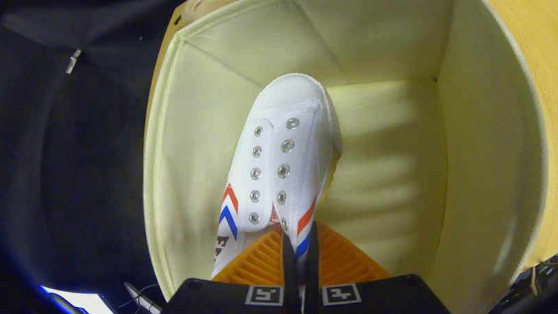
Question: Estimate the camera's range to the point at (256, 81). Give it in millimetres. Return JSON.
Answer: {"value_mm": 206}

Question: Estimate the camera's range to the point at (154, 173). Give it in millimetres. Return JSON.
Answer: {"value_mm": 127}

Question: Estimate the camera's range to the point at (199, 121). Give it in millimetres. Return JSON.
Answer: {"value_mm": 155}

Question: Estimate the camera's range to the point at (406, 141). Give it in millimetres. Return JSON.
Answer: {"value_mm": 206}

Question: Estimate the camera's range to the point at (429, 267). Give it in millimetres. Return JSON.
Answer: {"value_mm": 172}

